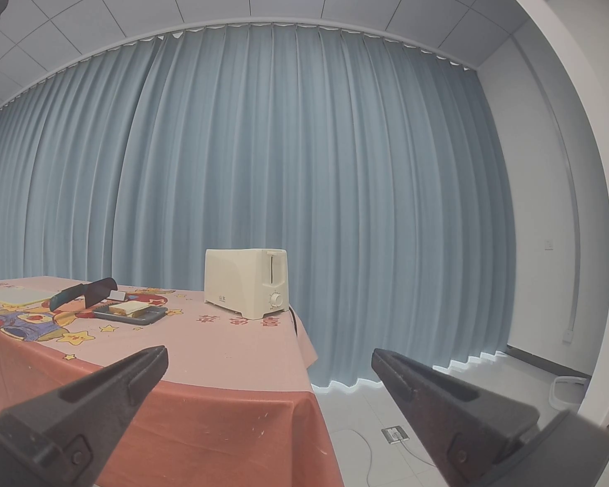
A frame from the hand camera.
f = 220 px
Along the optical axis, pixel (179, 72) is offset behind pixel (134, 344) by 97 cm.
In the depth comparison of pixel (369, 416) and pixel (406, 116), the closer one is pixel (369, 416).
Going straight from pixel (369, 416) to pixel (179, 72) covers 266 cm.
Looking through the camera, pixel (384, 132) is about 141 cm away.
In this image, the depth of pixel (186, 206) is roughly 120 cm.
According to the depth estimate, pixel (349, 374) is 130 cm from the camera.
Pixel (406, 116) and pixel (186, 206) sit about 167 cm from each other.
